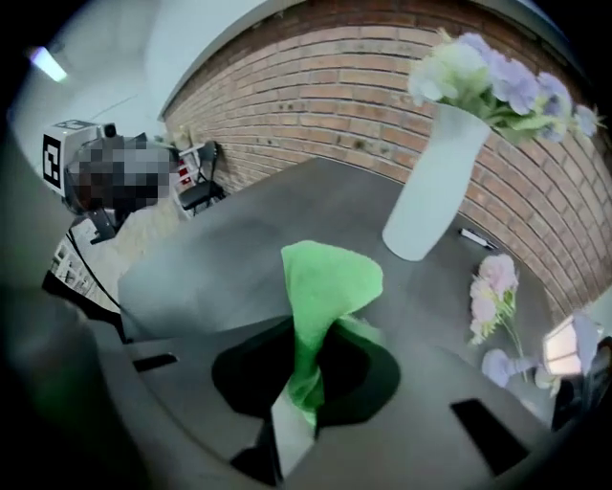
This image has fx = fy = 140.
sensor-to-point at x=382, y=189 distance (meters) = 0.407
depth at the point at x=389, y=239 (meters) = 0.246
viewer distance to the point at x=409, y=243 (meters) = 0.216
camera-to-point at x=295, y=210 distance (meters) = 0.321
